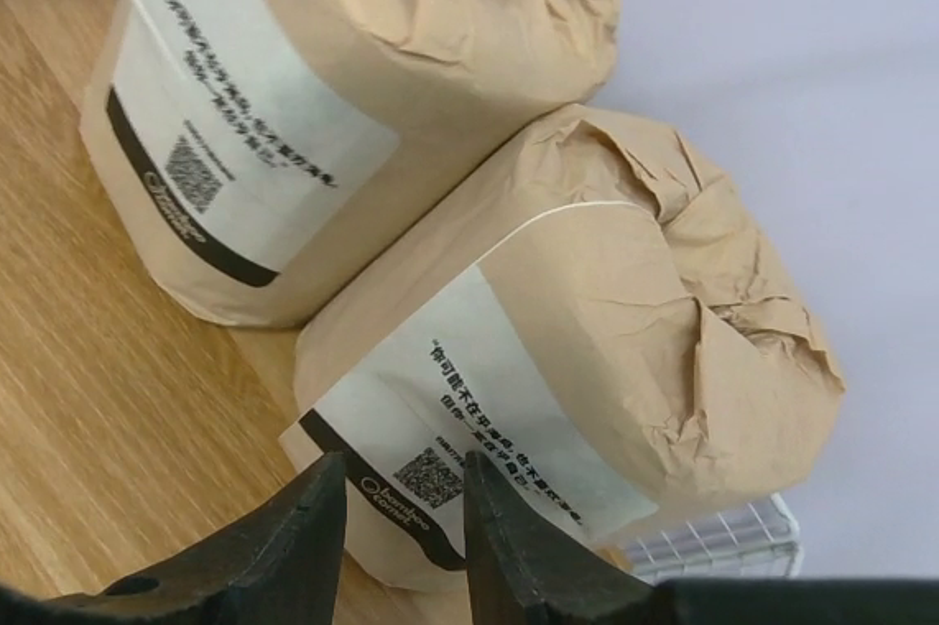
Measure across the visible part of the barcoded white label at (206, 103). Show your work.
Physical size: about 5.9 cm
Opposite edges: (128, 25), (324, 222)
Size in pixels = sqrt((324 - 128)^2 + (222 - 25)^2) = 278 px
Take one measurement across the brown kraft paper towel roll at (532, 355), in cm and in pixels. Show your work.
Physical size: about 8.2 cm
Opposite edges: (439, 206), (644, 532)
Size in pixels = sqrt((644 - 439)^2 + (532 - 206)^2) = 385 px
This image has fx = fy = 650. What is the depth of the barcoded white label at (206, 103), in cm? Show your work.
Distance = focal length * physical size / size in pixels = 650 * 5.9 / 278 = 13.8 cm
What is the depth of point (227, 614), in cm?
6.8
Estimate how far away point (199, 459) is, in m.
0.177
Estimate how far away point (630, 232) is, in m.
0.118
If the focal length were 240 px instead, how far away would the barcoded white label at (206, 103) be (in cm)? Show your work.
Distance = focal length * physical size / size in pixels = 240 * 5.9 / 278 = 5.1 cm
